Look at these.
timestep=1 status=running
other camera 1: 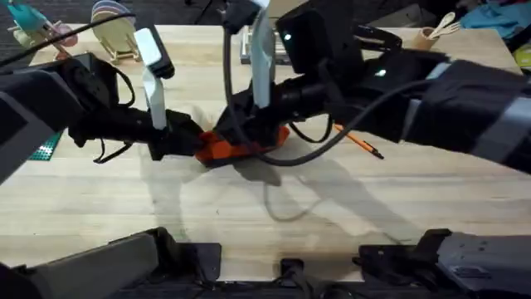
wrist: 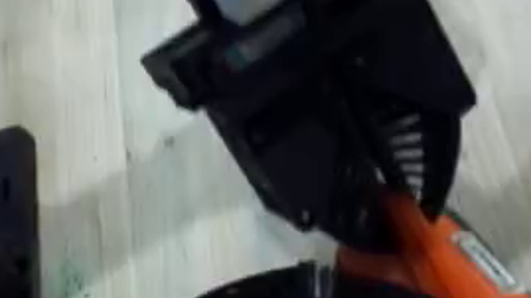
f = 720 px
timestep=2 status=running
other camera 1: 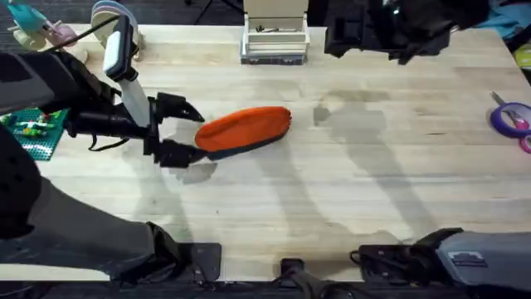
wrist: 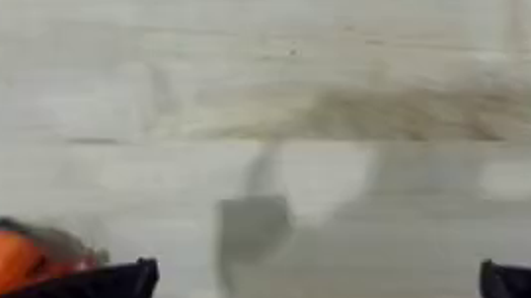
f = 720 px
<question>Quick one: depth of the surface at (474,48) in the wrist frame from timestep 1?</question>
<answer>approximately 0.423 m</answer>
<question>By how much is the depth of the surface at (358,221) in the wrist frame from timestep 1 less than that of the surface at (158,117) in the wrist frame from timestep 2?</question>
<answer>0.146 m</answer>
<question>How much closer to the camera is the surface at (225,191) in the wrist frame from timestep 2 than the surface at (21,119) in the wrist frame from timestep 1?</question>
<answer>0.067 m</answer>
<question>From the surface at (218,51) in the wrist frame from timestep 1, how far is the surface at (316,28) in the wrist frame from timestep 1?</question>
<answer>approximately 0.033 m</answer>
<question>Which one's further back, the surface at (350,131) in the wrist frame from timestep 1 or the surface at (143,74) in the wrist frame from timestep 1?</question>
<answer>the surface at (143,74) in the wrist frame from timestep 1</answer>
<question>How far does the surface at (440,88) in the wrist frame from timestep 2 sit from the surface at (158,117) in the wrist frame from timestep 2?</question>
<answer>approximately 0.164 m</answer>
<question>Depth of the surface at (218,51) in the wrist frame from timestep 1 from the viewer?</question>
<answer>approximately 0.237 m</answer>
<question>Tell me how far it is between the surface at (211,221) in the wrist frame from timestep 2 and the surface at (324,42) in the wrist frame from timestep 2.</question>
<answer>approximately 0.123 m</answer>
